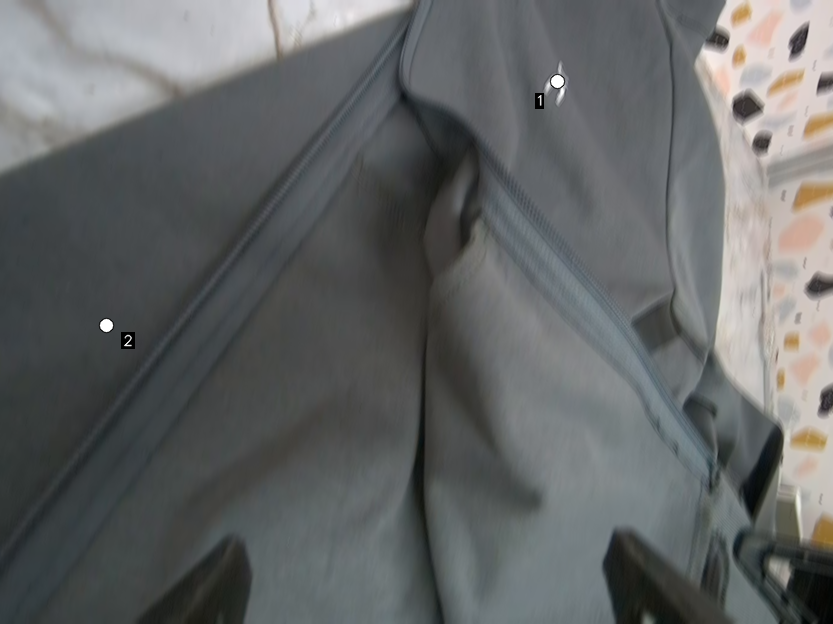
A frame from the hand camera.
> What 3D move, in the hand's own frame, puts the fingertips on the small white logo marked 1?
You'd move 0.073 m right, 0.103 m up and 0.185 m forward.
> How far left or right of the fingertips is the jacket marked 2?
Best guess: 0.092 m left.
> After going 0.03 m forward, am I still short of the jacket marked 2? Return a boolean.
True
